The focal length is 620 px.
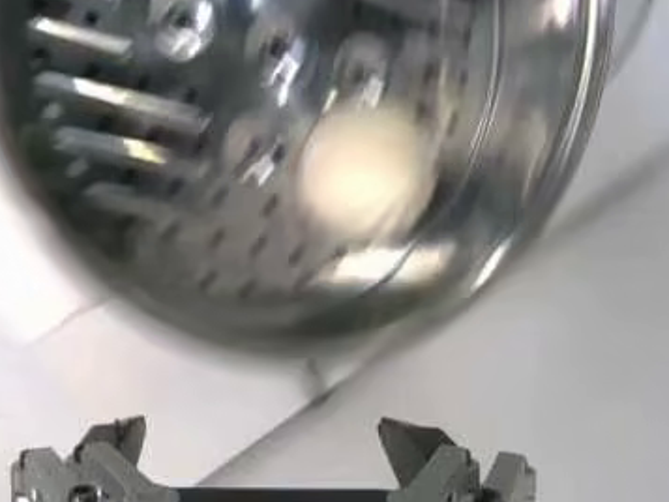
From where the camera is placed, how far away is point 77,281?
1.424 feet

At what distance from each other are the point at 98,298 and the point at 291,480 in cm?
23.4

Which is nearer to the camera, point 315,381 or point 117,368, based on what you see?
point 117,368

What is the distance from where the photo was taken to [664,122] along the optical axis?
0.686 metres

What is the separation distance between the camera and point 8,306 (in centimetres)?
41.3

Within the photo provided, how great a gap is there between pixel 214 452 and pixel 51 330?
17.4 centimetres

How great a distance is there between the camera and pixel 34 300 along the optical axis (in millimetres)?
421

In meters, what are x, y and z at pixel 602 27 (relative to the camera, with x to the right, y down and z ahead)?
(0.134, -0.113, 0.344)

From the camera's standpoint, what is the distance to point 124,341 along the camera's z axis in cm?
45.7

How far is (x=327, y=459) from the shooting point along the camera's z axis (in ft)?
1.774

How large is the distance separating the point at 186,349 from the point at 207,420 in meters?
0.066

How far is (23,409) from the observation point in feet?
1.402

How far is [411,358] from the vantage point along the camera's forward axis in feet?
1.861

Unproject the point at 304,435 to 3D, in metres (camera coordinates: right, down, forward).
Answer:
(-0.027, 0.163, 0.536)

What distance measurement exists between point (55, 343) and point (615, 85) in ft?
1.885
